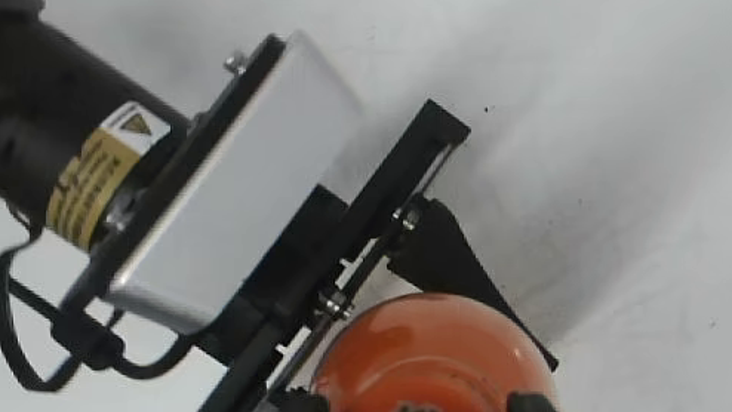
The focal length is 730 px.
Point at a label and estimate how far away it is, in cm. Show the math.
Location: (92, 177)
Endpoints: (59, 233), (145, 108)
Size in the image = √((145 - 59)² + (233 - 108)²) = 152 px
Real size ≈ 4.6 cm
Depth = focal length × real size / size in the image = 730 × 4.6 / 152 = 22.1 cm
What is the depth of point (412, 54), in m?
0.353
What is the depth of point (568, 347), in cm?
34.3
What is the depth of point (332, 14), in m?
0.357
